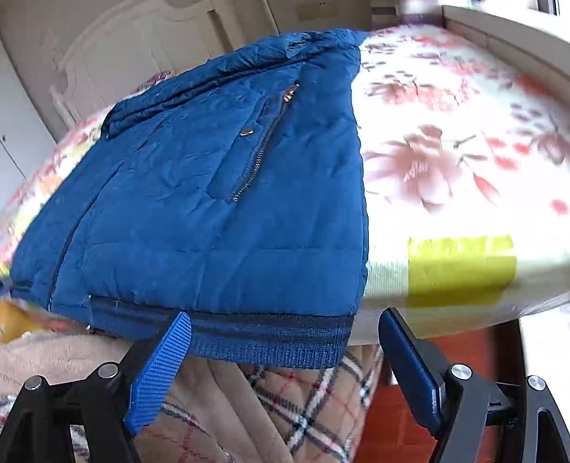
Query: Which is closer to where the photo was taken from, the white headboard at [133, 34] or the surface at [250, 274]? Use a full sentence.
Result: Of the white headboard at [133, 34] and the surface at [250, 274], the lower depth value goes to the surface at [250, 274].
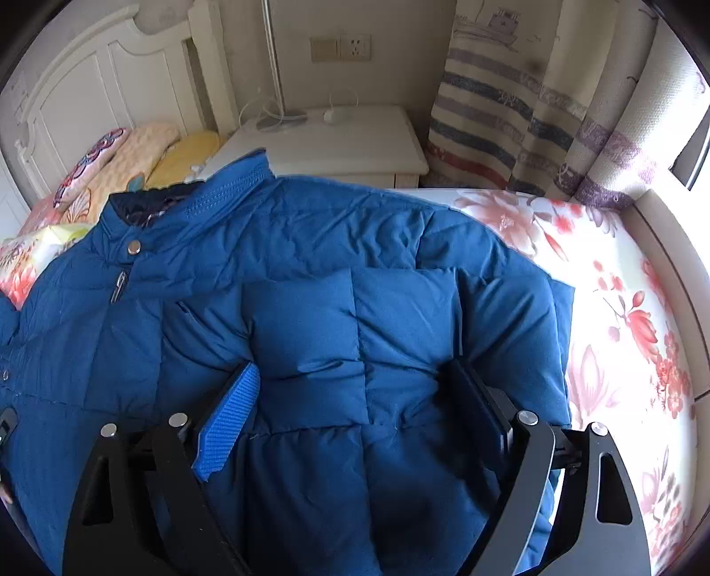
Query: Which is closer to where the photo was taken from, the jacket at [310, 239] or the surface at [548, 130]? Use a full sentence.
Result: Of the jacket at [310, 239] and the surface at [548, 130], the lower depth value goes to the jacket at [310, 239].
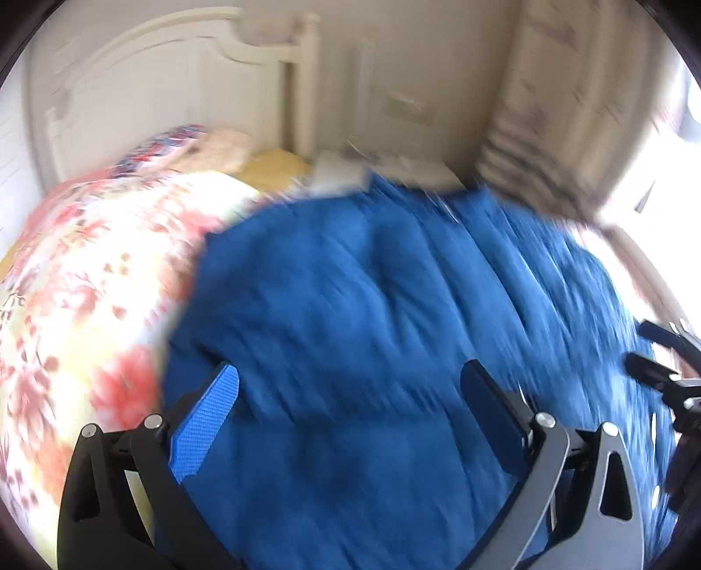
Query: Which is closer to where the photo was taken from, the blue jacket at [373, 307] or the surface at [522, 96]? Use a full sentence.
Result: Of the blue jacket at [373, 307] and the surface at [522, 96], the lower depth value goes to the blue jacket at [373, 307].
